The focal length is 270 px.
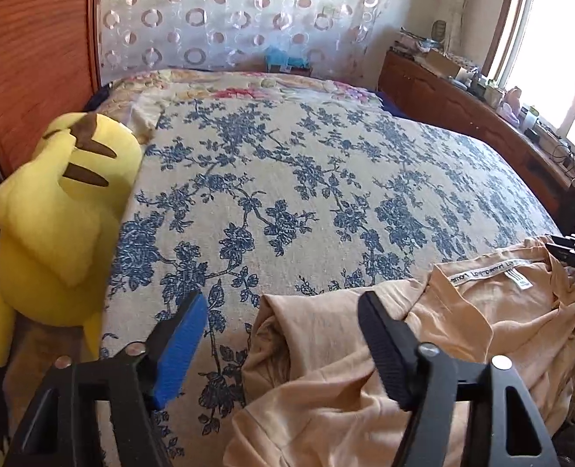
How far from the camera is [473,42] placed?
4.236 feet

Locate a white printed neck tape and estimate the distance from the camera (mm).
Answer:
[491,274], 188 mm

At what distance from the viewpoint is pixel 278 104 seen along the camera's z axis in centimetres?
34.5

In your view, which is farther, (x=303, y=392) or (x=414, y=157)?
(x=414, y=157)

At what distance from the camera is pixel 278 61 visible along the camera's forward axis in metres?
1.611

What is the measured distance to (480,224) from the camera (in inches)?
10.01

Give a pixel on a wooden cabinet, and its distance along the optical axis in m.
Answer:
(463, 110), 1.265 m

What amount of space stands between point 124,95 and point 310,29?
4.755 ft

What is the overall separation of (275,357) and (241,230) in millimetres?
95

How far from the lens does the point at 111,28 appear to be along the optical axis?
1.149 metres

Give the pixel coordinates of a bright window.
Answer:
(573, 57)

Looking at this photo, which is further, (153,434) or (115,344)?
(115,344)

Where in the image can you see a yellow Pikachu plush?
(55,224)

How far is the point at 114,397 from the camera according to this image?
4.9 cm

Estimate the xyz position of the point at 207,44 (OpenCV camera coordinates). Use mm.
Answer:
(-546, -1307, 1485)

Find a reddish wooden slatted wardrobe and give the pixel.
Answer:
(24,66)

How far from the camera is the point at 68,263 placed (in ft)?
0.736

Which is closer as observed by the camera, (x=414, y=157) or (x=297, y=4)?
(x=414, y=157)

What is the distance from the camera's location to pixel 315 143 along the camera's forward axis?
0.946 ft

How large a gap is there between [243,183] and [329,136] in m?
0.140

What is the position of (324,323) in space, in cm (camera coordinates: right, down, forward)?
(1.8, 4.4, 12.7)

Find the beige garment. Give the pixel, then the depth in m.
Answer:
(347, 416), 0.088 m

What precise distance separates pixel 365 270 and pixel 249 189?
113mm
